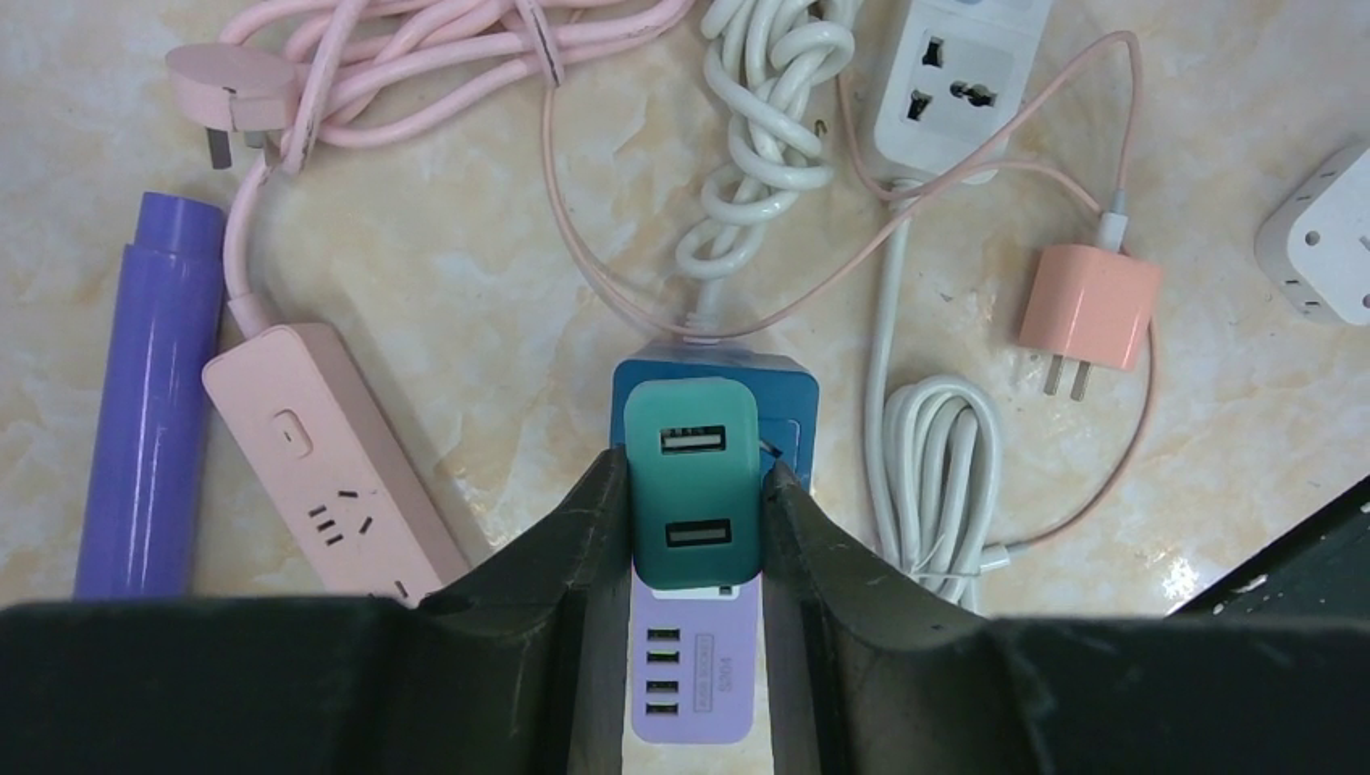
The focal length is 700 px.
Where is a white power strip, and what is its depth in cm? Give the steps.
Position in the image: (944, 100)
Edges: (882, 63), (1019, 106)
Span in the image = √((1019 - 882)² + (106 - 63)²) = 144 px
Physical span ≈ 5.2 cm
Distance from the camera = focal length × physical span / span in the image = 700 × 5.2 / 144 = 25.3 cm
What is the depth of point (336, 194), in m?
0.277
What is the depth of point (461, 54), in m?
0.248
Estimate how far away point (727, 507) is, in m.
0.134
